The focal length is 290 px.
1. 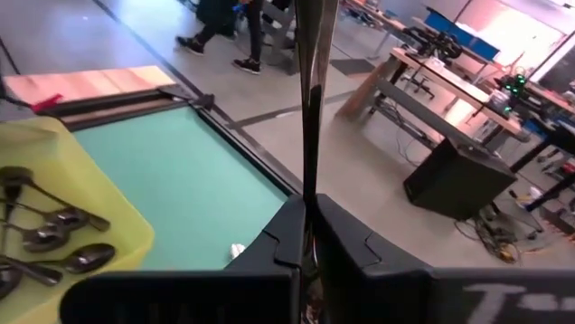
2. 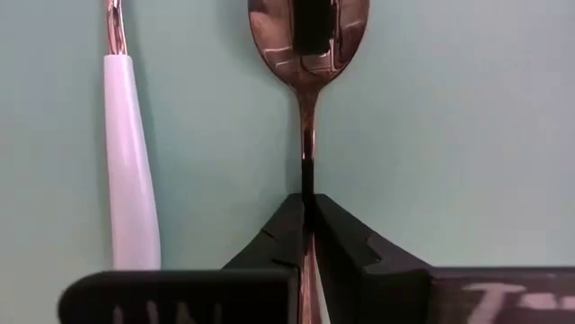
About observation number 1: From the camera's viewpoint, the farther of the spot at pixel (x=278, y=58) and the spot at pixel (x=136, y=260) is the spot at pixel (x=278, y=58).
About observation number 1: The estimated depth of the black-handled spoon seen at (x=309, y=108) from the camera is 0.10 meters.
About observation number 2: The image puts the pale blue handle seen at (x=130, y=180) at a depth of 0.10 meters.
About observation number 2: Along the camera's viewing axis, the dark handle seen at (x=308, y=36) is 0.09 meters out.
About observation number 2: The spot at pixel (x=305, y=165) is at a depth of 0.10 meters.
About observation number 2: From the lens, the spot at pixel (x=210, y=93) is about 0.10 meters away.
